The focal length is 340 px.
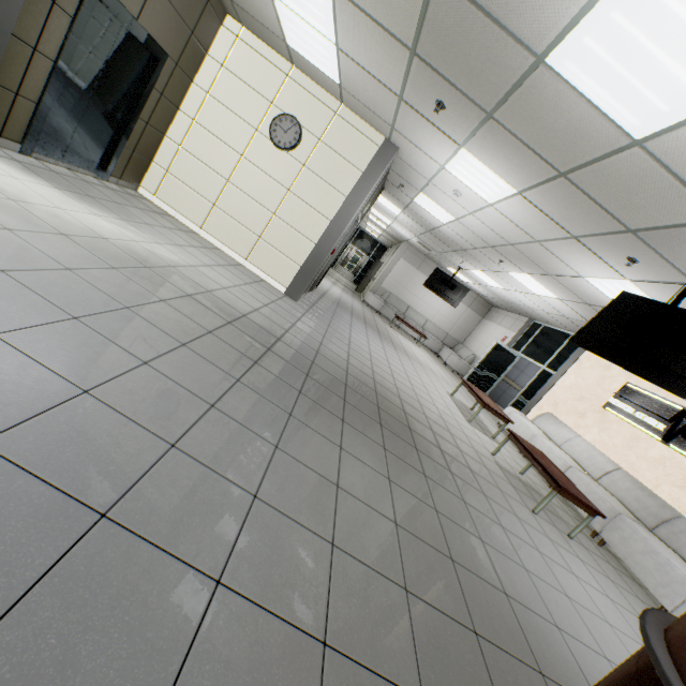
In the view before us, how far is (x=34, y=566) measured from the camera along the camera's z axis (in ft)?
3.41

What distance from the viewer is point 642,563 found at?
4.54m

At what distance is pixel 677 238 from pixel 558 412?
6.26 m

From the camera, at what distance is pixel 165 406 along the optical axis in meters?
1.97

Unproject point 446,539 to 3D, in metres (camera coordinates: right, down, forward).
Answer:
(0.80, 1.51, 2.64)

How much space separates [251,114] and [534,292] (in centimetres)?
752

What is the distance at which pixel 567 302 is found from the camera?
7.68m

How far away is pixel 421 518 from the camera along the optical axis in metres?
2.68

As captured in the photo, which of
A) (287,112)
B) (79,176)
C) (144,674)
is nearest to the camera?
(144,674)

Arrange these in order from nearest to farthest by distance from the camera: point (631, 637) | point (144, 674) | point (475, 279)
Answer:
point (144, 674) → point (631, 637) → point (475, 279)

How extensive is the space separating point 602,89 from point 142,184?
22.5 ft

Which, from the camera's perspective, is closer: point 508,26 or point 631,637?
point 508,26

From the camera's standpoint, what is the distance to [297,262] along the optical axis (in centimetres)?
652

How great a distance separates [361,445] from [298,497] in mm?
1187

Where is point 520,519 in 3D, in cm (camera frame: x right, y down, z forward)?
(210, 208, 405)

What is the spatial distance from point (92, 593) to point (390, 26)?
4.64 m

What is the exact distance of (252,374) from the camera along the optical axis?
9.75 feet

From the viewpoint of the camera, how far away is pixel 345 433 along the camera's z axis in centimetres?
312

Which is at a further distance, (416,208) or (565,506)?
(416,208)

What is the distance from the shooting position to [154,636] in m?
1.07

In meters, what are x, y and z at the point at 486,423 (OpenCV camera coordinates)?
(3.46, 1.96, 8.30)

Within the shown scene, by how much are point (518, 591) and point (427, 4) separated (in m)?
4.76

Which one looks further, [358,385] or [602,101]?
[358,385]
